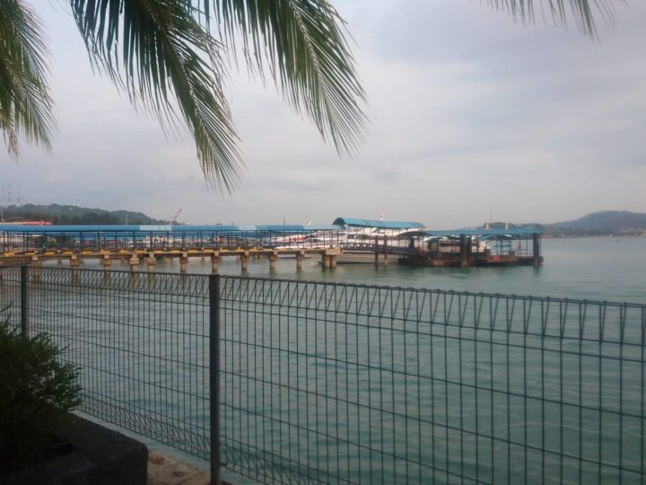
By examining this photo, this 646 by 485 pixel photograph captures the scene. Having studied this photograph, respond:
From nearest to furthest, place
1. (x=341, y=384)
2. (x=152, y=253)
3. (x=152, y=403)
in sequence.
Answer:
(x=152, y=403), (x=341, y=384), (x=152, y=253)

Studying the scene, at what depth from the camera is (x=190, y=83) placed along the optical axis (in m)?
4.26

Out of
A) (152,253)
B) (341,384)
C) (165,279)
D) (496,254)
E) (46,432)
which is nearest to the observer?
(46,432)

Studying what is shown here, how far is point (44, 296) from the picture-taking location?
208 inches

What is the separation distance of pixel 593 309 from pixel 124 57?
53.3ft

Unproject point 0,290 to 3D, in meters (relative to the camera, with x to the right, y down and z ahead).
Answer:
(-3.15, 0.47, 5.75)

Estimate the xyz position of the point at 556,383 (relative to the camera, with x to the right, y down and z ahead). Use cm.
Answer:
(258, 156, 681)

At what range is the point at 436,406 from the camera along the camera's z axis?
7.02 meters

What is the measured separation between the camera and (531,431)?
627 centimetres

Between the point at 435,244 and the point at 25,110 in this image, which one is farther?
the point at 435,244

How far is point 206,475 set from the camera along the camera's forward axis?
4.00 meters

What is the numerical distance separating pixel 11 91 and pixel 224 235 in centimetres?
6431

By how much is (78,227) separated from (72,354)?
49773mm

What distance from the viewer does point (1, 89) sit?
6128 millimetres

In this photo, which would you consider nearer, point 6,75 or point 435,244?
point 6,75

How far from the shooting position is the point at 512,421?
6.31m

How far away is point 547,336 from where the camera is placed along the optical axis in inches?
100

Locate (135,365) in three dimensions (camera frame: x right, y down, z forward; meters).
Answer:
(-1.52, 0.99, 4.83)

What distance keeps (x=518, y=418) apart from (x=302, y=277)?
45.7 metres

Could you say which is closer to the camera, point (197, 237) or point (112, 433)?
point (112, 433)

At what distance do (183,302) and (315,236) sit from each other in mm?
66732

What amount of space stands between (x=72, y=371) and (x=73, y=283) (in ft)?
3.94

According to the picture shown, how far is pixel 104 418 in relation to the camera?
4.88 meters
